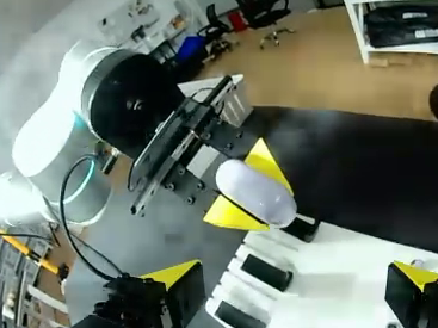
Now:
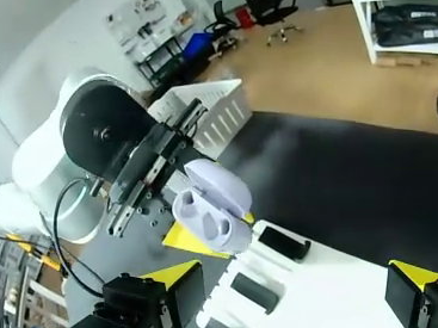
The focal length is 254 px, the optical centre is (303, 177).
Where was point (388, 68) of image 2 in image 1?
[380, 68]
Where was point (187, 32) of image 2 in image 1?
[180, 36]
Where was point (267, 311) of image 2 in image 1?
[279, 292]
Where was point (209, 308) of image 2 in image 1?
[220, 293]
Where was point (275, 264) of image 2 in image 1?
[284, 245]
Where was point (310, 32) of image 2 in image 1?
[303, 34]
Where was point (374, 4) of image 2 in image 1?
[366, 5]
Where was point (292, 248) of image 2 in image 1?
[301, 229]
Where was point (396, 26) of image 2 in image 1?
[388, 27]
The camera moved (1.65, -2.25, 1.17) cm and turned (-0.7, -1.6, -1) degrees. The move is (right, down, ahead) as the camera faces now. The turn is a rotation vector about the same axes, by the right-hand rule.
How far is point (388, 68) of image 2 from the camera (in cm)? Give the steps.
Match in image 1: (380, 68)
Lens distortion: too large to triangulate
Depth by eye ≈ 169.1 cm
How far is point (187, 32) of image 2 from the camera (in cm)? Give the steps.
Match in image 1: (180, 36)
Lens distortion: too large to triangulate
Depth by eye ≈ 335.1 cm
